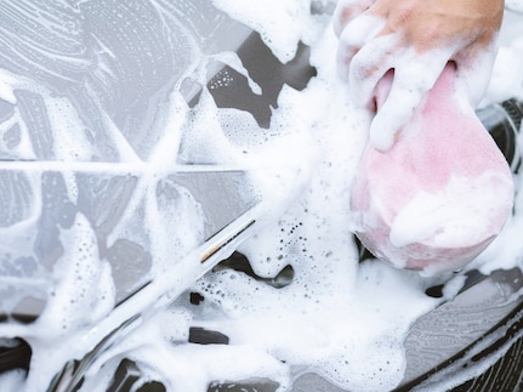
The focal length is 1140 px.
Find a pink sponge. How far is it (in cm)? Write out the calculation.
Position in the image: (433, 185)
Opposite edges: (409, 267), (455, 68)
Size in pixels = √((455 − 409)² + (267 − 68)²) = 204 px
Actual size ≈ 14.5 cm
Depth = focal length × actual size ÷ size in pixels = 1140 × 14.5 ÷ 204 = 81.0 cm
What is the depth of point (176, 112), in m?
0.814
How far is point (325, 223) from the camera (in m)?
0.841
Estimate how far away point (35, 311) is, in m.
0.720
